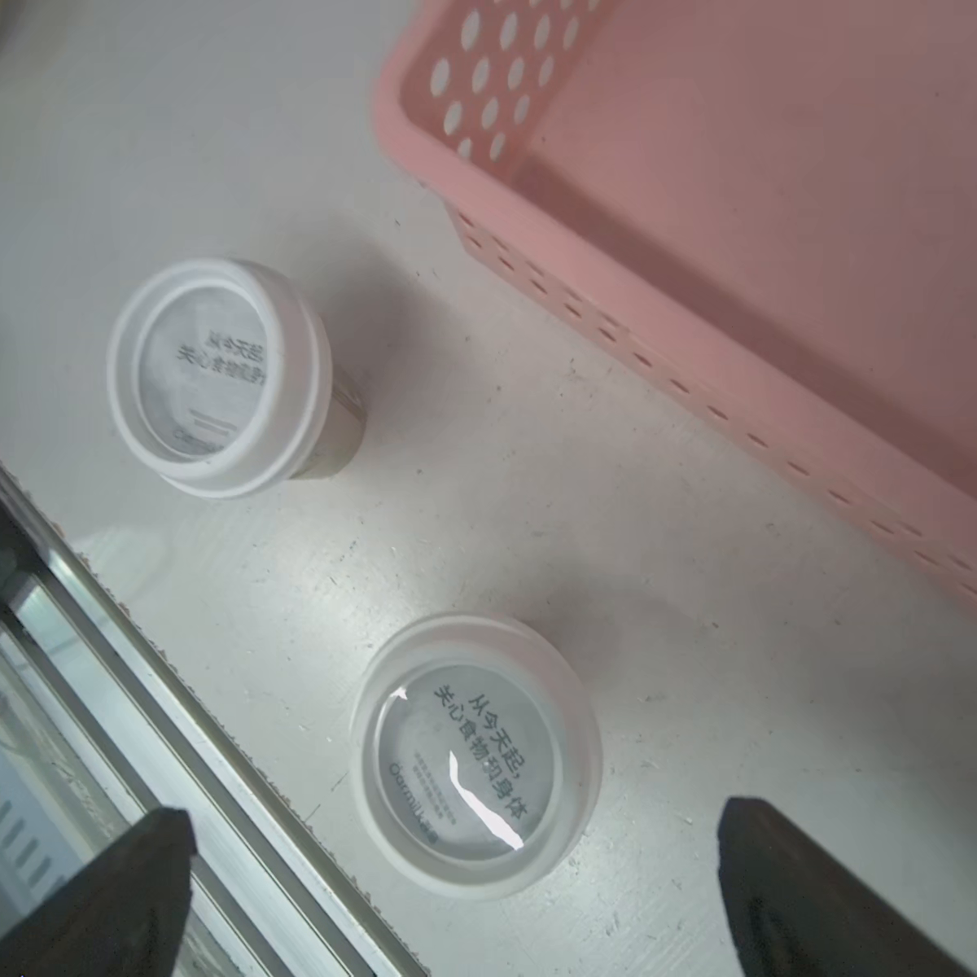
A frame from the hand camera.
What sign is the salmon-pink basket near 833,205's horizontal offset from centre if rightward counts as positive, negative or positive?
positive
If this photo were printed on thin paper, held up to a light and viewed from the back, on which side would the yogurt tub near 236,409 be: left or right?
right
